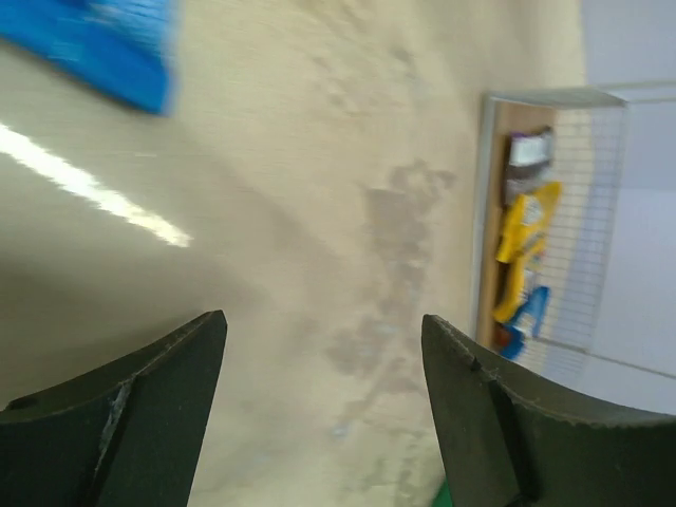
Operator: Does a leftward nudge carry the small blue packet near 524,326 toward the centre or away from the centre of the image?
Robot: toward the centre
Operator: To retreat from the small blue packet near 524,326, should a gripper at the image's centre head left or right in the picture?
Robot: left
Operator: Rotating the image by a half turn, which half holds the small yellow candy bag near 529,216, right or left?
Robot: left
